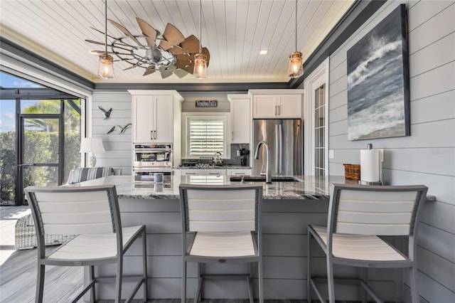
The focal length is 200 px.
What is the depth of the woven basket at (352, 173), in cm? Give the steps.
Opposite edges: (344, 172), (360, 172)
True size ≈ 15.8 cm
Size in pixels = 360 - 344 = 16 px
Distance = focal length · true size / size in pixels = 200 · 15.8 / 16 = 197.5 cm
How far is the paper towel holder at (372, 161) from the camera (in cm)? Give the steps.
Opposite edges: (371, 143), (371, 184)
True size ≈ 34.9 cm
Size in pixels = 184 - 143 = 41 px
Distance = focal length · true size / size in pixels = 200 · 34.9 / 41 = 170.2 cm
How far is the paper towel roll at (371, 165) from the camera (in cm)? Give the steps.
Opposite edges: (370, 149), (370, 182)
True size ≈ 27.8 cm
Size in pixels = 182 - 149 = 33 px
Distance = focal length · true size / size in pixels = 200 · 27.8 / 33 = 168.5 cm
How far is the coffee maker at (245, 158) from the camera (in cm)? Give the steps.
Opposite edges: (244, 148), (244, 166)
True size ≈ 39.5 cm
Size in pixels = 166 - 148 = 18 px
Distance = focal length · true size / size in pixels = 200 · 39.5 / 18 = 438.9 cm
